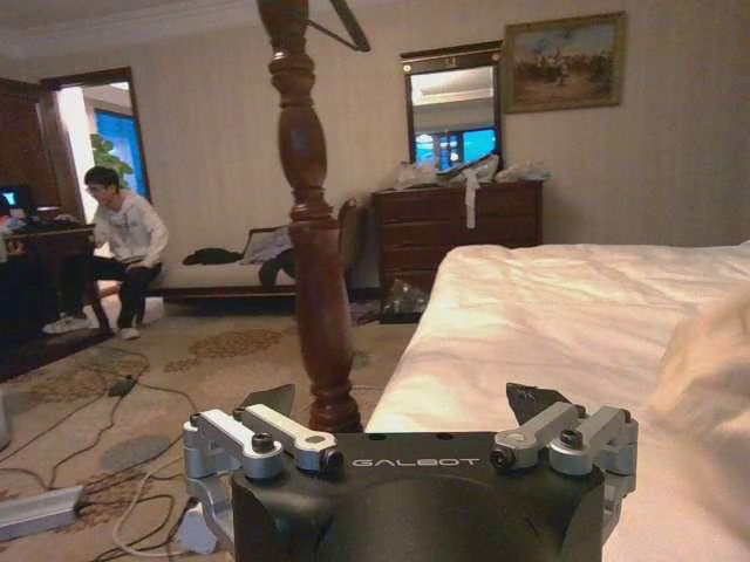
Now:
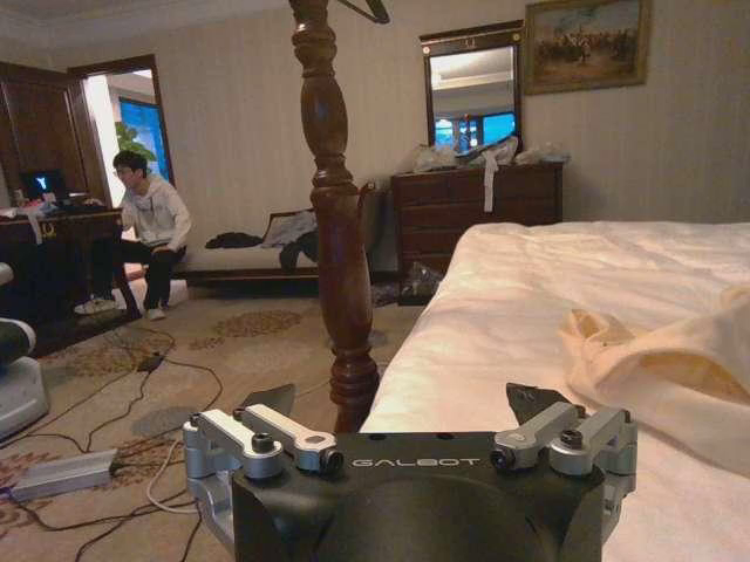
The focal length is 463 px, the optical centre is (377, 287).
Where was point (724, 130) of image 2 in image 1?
[697, 151]
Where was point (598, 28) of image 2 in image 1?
[575, 50]
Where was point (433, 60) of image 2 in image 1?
[413, 78]
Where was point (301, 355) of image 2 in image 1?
[280, 377]
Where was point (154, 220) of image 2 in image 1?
[128, 236]
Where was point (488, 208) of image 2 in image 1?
[470, 226]
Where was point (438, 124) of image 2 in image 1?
[419, 139]
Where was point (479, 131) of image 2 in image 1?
[460, 146]
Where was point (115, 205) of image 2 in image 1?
[88, 220]
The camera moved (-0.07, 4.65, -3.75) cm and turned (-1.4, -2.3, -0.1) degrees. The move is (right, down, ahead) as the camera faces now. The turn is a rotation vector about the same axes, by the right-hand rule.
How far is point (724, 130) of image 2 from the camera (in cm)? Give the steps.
Same point in image 1: (697, 151)
Lens distortion: small
Without the rotation = (697, 151) rotated by (1.4, 2.3, 0.1) degrees = (728, 135)
Disparity in y = 135 - 130 = 5 px, too small to triangulate
Depth ≈ 325.2 cm
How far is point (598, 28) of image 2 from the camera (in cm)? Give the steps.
Same point in image 1: (575, 50)
Lens distortion: small
Without the rotation = (575, 50) rotated by (1.4, 2.3, 0.1) degrees = (601, 31)
Disparity in x = 601 - 598 = 3 px, too small to triangulate
Depth ≈ 327.5 cm
